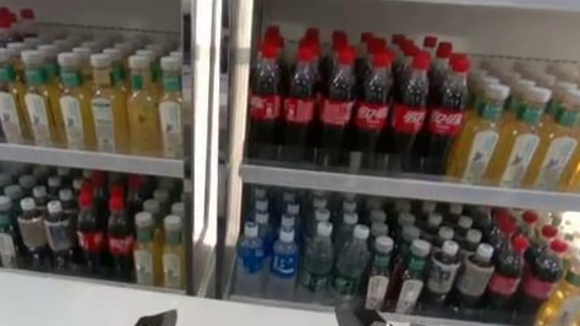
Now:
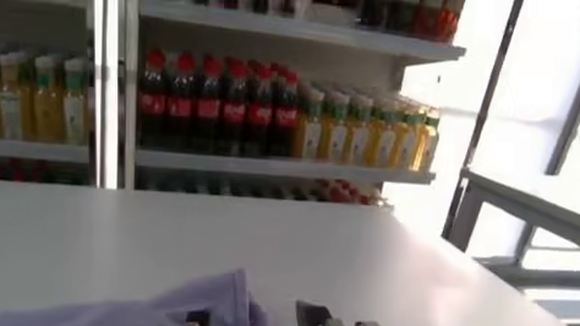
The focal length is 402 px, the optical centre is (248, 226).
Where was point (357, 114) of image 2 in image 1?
[559, 115]
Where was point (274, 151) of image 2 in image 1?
[424, 167]
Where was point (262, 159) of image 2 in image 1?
[405, 180]
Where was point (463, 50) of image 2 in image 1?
out of view
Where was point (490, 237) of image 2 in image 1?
out of view
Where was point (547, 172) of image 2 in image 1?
out of view
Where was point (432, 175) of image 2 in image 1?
out of view
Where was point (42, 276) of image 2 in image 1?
out of view
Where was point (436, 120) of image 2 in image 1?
out of view
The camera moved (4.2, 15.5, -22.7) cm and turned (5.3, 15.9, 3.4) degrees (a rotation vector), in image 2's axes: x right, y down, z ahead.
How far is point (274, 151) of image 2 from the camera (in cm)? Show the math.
In image 1: (424, 167)
Lens distortion: small
Without the rotation = (424, 167) rotated by (-5.3, -15.9, -3.4) degrees = (299, 201)
Parallax in y = 201 - 151 = 50 px
Pixels from centre = 201 - 226 = -25 px
Depth = (focal length · move down - pixels from centre · move ahead) / parallax = (402 · 15.5 - (-25) · (-22.7)) / 50 = (6231 - 567.5) / 50 = 5663.5 / 50 = 113.3 cm
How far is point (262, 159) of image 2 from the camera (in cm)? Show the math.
In image 1: (405, 180)
Lens distortion: small
Without the rotation = (405, 180) rotated by (-5.3, -15.9, -3.4) degrees = (284, 214)
Parallax in y = 214 - 159 = 55 px
Pixels from centre = 214 - 226 = -12 px
Depth = (focal length · move down - pixels from centre · move ahead) / parallax = (402 · 15.5 - (-12) · (-22.7)) / 55 = (6231 - 272.4) / 55 = 5958.6 / 55 = 108.3 cm
